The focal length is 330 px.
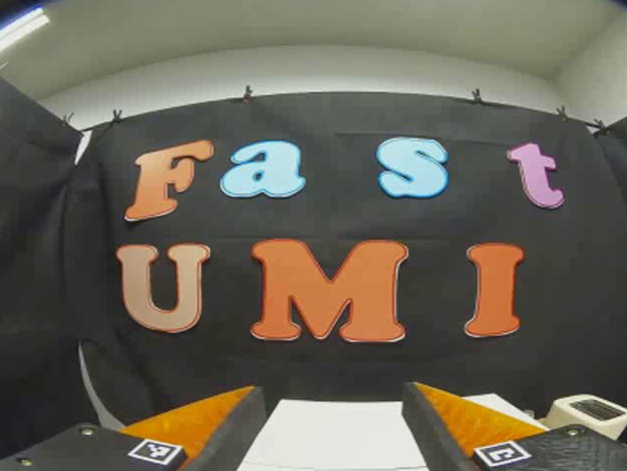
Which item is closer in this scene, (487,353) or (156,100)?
(487,353)

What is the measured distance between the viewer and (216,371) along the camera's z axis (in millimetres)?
736

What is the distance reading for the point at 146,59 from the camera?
51.80 inches

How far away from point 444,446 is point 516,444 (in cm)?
2.8

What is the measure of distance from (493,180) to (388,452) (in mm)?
804

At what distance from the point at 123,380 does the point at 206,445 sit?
1.01m

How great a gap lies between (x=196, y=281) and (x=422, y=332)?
1.950 ft

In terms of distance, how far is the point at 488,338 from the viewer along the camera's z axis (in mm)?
711

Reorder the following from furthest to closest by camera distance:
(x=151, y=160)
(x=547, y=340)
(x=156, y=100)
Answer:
(x=156, y=100) → (x=151, y=160) → (x=547, y=340)

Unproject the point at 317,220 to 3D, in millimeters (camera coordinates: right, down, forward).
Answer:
(10, -45, 806)

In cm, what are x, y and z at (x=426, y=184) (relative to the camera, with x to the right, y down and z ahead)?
(29.9, -16.1, 80.6)

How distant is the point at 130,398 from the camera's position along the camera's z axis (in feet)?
2.56

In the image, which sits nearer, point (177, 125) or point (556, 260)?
point (556, 260)

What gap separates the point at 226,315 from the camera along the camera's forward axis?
75.8 centimetres

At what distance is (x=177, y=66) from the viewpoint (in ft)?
4.18

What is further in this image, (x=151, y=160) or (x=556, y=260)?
(x=151, y=160)

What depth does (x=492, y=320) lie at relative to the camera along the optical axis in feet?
2.34

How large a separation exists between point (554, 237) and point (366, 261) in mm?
587

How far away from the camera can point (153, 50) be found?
126.9 centimetres

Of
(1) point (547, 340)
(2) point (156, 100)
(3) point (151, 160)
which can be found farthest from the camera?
(2) point (156, 100)

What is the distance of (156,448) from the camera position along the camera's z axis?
0.232 ft

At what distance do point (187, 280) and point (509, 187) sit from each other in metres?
0.94

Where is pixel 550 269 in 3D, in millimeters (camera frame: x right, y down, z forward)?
(684, 94, 730)
